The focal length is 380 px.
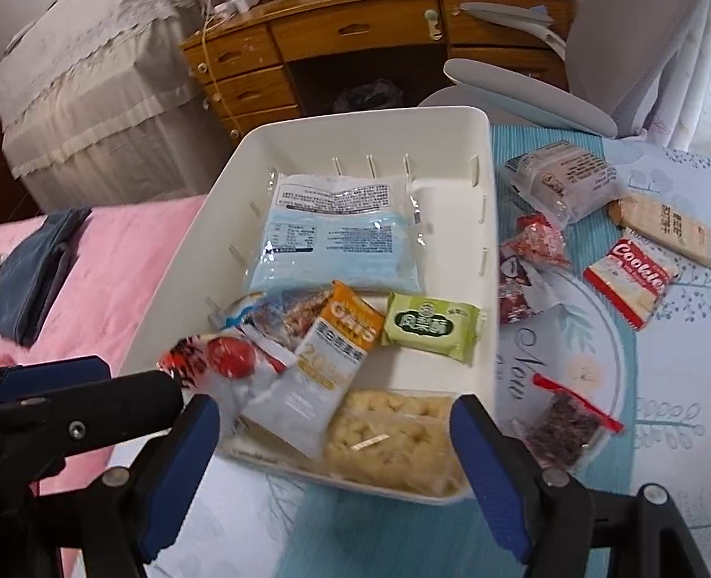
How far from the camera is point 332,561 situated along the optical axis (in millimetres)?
212

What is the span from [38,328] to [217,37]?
97.5cm

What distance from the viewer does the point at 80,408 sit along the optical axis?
76 millimetres

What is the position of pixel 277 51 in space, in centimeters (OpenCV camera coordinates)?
(-22.4, -72.1, 97.6)

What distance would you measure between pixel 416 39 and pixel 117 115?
111.3 cm

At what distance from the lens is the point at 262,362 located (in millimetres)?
227

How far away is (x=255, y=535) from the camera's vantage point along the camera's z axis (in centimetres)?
23.1

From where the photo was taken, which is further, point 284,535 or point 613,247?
point 613,247

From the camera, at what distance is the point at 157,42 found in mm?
1005

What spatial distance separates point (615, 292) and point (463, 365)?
14.7cm

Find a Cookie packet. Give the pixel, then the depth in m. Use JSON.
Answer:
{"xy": [633, 277], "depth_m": 0.259}

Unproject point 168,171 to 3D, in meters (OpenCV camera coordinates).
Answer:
(-0.747, -0.480, 1.352)

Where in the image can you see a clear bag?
[564,181]

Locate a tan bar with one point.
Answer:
(664, 227)

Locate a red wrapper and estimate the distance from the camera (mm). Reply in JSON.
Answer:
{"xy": [533, 255], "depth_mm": 288}

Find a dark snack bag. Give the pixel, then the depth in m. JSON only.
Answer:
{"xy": [564, 424], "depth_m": 0.211}

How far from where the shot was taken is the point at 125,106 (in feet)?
3.638

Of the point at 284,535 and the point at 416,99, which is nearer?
the point at 284,535

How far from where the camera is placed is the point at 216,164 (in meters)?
1.407

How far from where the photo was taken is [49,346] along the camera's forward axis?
0.613m

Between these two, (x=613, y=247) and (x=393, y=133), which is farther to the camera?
(x=393, y=133)

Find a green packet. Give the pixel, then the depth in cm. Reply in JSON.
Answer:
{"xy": [430, 327], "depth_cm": 27.7}

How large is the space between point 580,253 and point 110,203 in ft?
6.282
